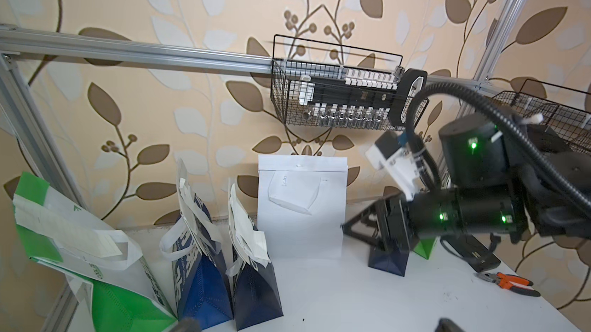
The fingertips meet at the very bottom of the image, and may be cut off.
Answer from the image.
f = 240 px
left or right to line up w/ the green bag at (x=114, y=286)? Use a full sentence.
Measured against the claw, the green bag at (x=114, y=286) lies left.
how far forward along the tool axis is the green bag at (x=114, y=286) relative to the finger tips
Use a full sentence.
Looking down the gripper's axis, the fingertips are behind the green bag at (x=114, y=286) by 0.196m.
